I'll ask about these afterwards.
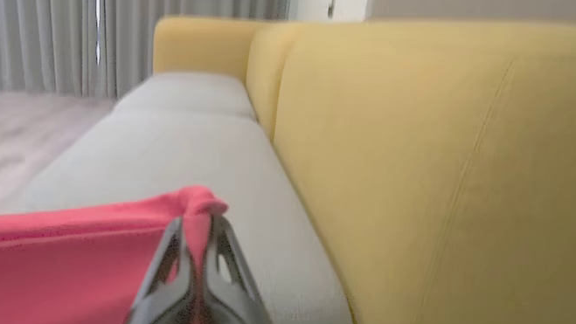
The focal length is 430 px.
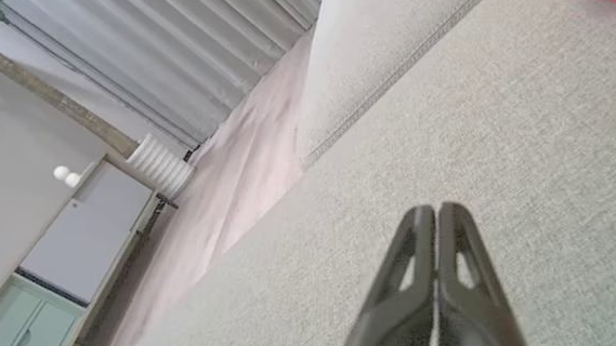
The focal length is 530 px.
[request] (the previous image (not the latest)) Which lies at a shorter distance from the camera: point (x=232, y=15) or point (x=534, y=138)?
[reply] point (x=534, y=138)
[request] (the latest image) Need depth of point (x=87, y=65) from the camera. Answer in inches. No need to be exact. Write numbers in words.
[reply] one hundred sixty-four inches
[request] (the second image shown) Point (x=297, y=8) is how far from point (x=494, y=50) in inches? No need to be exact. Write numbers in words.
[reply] one hundred forty-three inches
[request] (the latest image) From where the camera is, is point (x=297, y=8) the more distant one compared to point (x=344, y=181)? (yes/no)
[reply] yes
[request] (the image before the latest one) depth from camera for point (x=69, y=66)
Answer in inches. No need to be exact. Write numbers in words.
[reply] one hundred thirty inches
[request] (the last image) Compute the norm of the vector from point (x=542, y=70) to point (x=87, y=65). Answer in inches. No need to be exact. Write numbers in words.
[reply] one hundred sixty-nine inches
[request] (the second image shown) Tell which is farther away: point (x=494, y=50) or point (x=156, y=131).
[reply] point (x=156, y=131)
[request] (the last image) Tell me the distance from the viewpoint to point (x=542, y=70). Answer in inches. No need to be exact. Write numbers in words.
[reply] ten inches
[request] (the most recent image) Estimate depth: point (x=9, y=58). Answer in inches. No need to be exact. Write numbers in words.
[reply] one hundred thirty-seven inches
